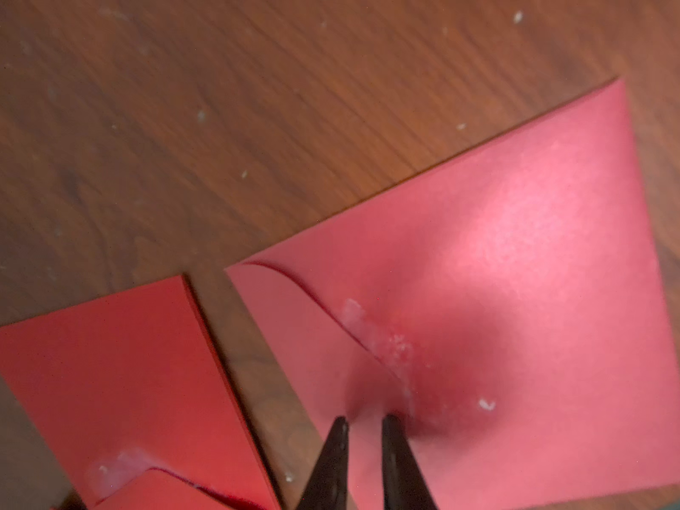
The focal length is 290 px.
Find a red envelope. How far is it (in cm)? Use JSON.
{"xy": [466, 305], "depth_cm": 8.1}
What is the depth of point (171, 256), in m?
0.093
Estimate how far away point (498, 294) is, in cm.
7.8
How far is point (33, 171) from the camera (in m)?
0.094
